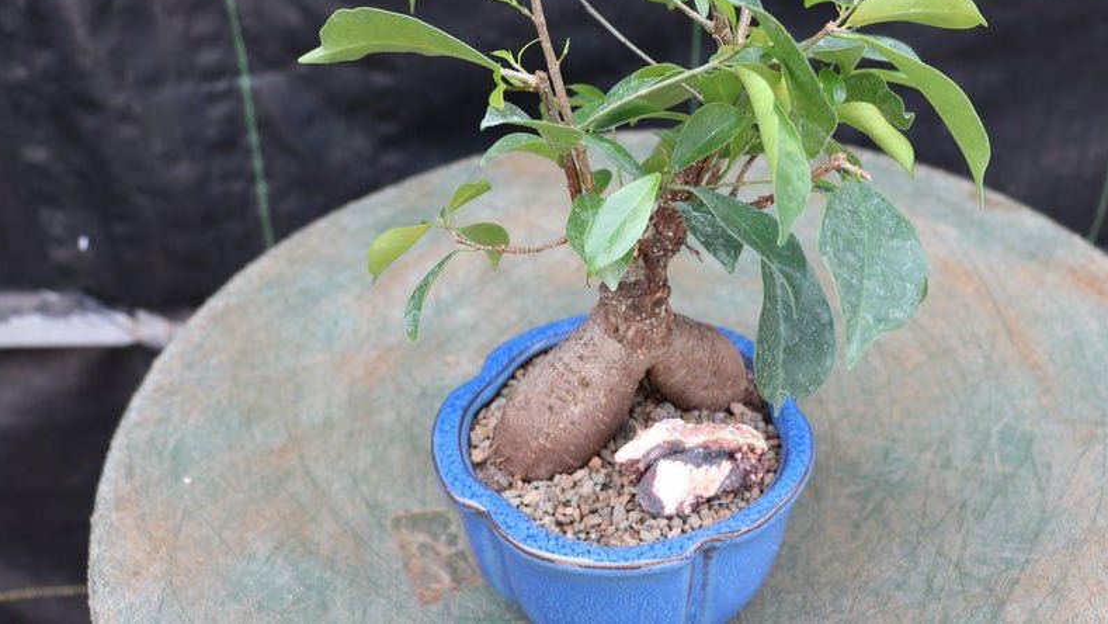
Prompt: Need depth of the pink and white rock at (690, 463) from the camera. Report lengths in m.
Response: 0.682 metres

Prompt: Is the spot at pixel (496, 314) set back farther from the camera than the blue ceramic pot at (597, 568)? Answer yes or no.
Response: yes

Prompt: Kindly provide the distance between the pink and white rock at (690, 463) and the swollen bonsai root at (615, 367). Report lengths in m.
Response: 0.054 metres

Prompt: I need the actual distance from the blue ceramic pot at (597, 568) to the spot at pixel (469, 284), not the on-screen one. Report lengths in m.
Response: 0.328 metres

Prompt: From the viewpoint of this shot, is the swollen bonsai root at (615, 367) under 1 metre away? Answer yes or no.
Response: yes

Prompt: In terms of distance to the camera, which is greater: the spot at pixel (469, 284) or the bonsai tree at (687, 121)?
Response: the spot at pixel (469, 284)

